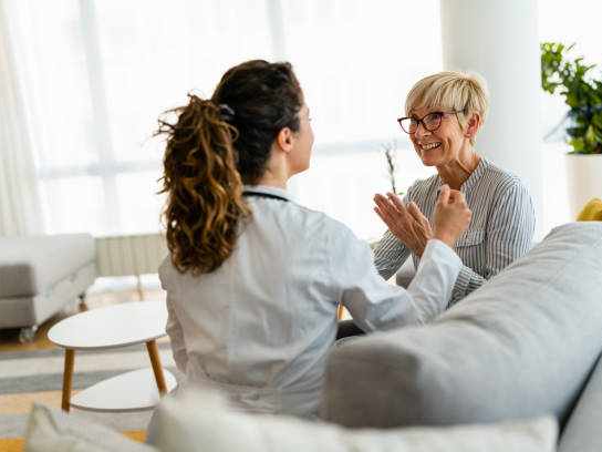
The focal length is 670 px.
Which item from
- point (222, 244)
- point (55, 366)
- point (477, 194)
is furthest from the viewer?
point (55, 366)

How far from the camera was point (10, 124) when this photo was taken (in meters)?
5.25

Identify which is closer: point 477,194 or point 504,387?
point 504,387

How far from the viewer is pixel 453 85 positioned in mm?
2091

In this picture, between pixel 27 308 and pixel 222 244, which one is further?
pixel 27 308

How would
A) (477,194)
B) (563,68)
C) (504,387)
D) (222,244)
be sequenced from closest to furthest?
1. (504,387)
2. (222,244)
3. (477,194)
4. (563,68)

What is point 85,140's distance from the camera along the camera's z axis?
5.35 meters

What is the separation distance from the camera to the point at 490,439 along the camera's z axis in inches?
26.8

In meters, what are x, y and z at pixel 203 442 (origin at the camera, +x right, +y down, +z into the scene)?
(-0.09, 0.20, 0.62)

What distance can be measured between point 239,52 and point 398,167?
150 centimetres

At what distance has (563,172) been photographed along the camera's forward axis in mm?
5852

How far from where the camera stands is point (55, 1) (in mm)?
5191

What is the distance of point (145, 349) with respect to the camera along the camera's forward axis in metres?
3.89

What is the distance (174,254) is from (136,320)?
1.65 m

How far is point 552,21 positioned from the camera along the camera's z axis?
5.32m

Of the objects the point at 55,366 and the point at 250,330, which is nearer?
the point at 250,330

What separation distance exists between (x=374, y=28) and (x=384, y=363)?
179 inches

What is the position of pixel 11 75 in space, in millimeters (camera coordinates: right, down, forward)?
(-2229, -1155, 5199)

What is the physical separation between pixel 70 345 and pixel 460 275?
1546 mm

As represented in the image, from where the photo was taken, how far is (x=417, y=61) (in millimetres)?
5014

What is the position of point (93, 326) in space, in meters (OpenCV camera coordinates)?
(-0.87, 0.42, 2.85)

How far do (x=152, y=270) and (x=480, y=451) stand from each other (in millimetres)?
4783

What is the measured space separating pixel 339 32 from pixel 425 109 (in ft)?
10.3
